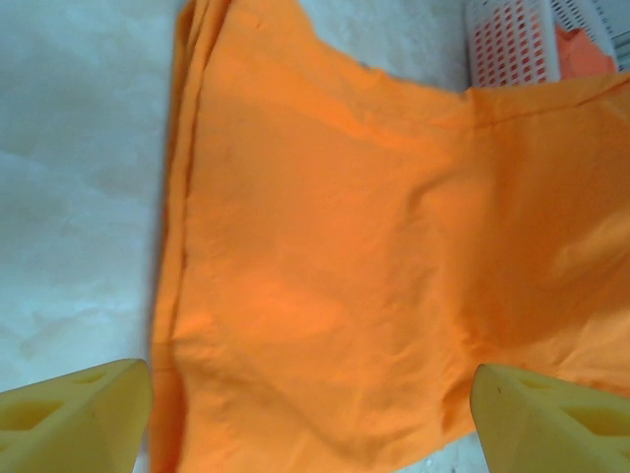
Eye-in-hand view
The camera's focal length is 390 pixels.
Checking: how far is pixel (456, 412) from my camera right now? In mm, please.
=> 310 millimeters
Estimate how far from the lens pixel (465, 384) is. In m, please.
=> 0.319 meters
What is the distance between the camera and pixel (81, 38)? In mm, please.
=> 191 millimeters
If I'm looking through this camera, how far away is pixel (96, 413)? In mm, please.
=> 72 millimeters
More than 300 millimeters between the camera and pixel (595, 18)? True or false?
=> true
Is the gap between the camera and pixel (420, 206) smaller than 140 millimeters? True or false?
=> false
